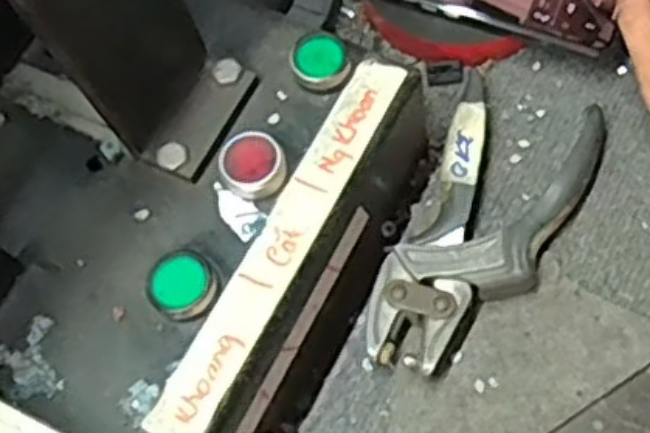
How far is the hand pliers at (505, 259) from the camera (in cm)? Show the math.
Edges: (597, 105), (368, 367)
Physical size parallel to the image plane ≈ 18.0 cm
Size in the image = √((597 − 368)² + (367 − 105)²) = 348 px
Focal length ≈ 900 px
Depth = focal length × physical size / size in the image = 900 × 18.0 / 348 = 46.6 cm
